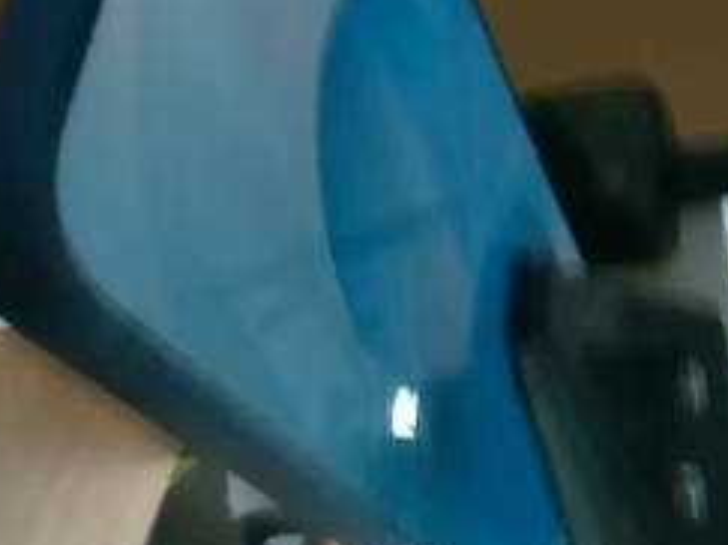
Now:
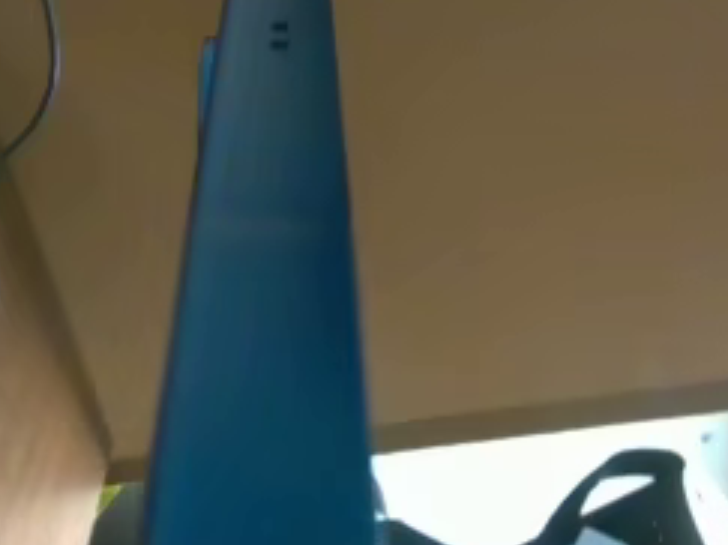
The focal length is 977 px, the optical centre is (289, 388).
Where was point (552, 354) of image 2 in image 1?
hidden
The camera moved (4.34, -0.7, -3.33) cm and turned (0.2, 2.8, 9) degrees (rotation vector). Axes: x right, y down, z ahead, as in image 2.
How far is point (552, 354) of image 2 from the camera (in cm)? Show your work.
Same point in image 1: hidden, so can't triangulate
Depth by eye ≈ 96.2 cm
